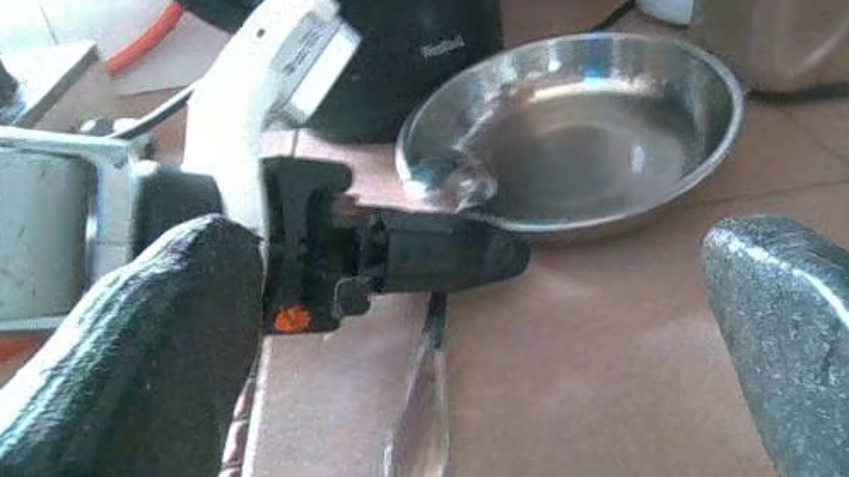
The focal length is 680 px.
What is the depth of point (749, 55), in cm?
38.8
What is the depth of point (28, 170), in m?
0.173
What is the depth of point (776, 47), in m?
0.372
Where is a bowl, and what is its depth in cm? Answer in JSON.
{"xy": [571, 135], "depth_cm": 37.0}
